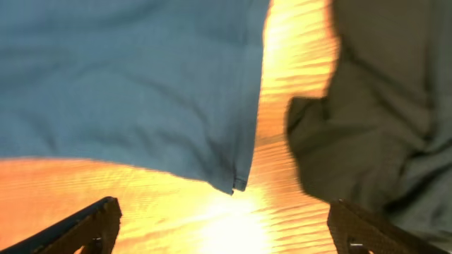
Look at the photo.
| the navy garment near column 131, row 73 side-to-side offset from the jaws | left by 11 cm |
| fingertip advance needed to reach the black garment near column 369, row 133 | 14 cm |
| Camera frame vertical offset sign from the gripper axis for the navy garment near column 131, row 73 | up |
| the black garment near column 369, row 133 left-right relation to gripper | right |
